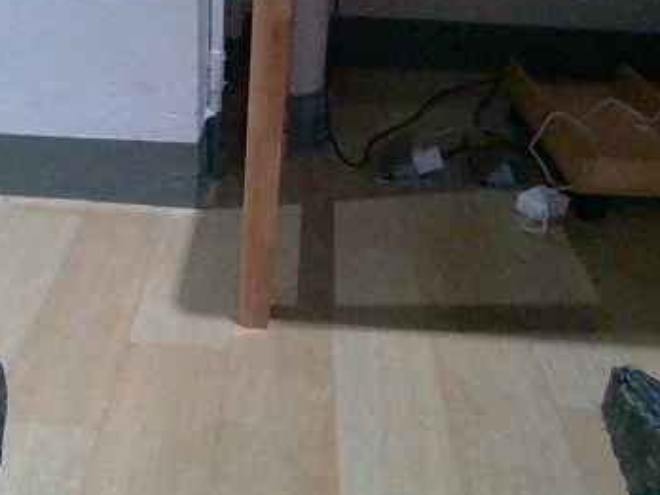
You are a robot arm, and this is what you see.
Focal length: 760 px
How far from the camera would you say the spot at pixel column 346, row 302 is? In centimeters, please. Leave out the unit.

100.0

For the log: distance between the spot at pixel column 511, row 99 and the spot at pixel column 516, row 363? In centimeters, please. Leave out the unit.

71.7

Depth reading at the spot at pixel column 31, row 217? In centimeters, please. Leave out the unit.

107.6

